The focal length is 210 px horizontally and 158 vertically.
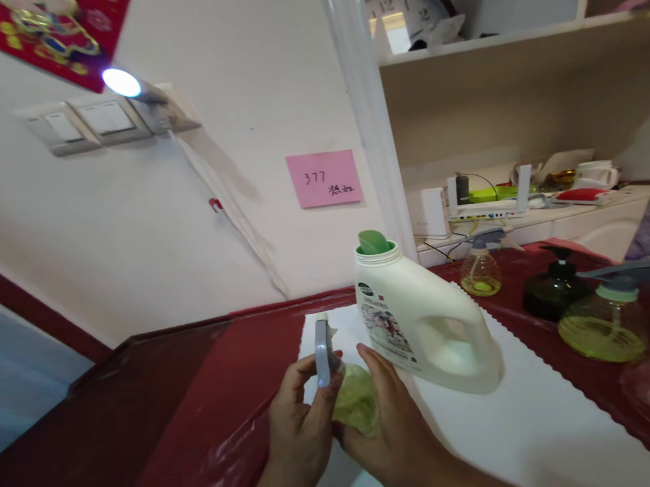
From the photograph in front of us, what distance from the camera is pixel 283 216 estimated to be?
500mm

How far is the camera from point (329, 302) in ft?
1.854

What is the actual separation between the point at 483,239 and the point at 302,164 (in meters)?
0.411

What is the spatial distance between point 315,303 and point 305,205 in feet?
1.117

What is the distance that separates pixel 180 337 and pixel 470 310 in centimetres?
68.7

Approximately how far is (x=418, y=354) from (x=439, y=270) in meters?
0.344

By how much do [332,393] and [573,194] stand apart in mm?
919

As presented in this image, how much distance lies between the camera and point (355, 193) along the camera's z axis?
46.9 centimetres

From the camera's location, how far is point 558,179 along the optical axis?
28.43 inches

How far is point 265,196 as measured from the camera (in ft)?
1.574

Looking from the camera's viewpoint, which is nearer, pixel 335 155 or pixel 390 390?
pixel 390 390

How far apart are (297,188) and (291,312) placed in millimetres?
413

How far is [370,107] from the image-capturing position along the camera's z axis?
1.287 ft

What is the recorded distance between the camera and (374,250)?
0.257m

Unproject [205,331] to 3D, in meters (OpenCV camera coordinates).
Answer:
(-0.309, 0.302, 0.600)

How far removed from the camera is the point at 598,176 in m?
0.573

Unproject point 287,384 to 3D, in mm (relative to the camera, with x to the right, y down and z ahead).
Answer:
(-38, 196, 233)

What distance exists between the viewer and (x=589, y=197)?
0.535m

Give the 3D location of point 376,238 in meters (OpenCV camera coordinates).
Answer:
(0.067, -0.008, 0.266)
